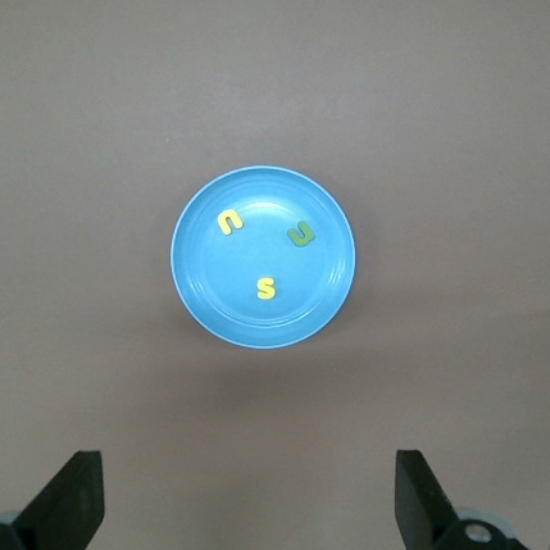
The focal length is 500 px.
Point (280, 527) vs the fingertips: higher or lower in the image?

lower

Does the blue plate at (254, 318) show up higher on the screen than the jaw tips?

yep

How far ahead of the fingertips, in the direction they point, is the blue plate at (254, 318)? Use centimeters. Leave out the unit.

39.2

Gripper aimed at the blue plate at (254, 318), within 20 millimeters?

nope

